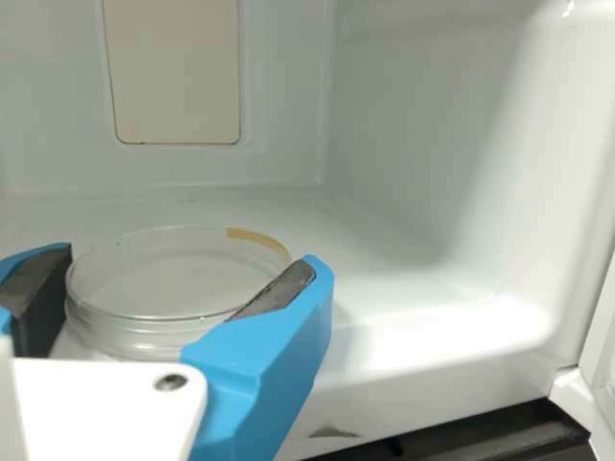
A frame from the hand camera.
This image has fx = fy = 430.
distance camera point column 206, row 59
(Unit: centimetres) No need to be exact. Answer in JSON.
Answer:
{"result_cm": 32}
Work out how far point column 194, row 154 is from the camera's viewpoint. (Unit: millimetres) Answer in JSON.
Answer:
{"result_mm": 341}
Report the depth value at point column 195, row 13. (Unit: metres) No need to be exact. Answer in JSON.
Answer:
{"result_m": 0.31}
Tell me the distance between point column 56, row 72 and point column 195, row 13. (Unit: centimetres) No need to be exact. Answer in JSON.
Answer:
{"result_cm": 10}
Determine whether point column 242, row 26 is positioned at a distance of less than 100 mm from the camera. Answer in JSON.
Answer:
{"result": false}
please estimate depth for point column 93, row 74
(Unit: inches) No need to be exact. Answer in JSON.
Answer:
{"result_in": 12}
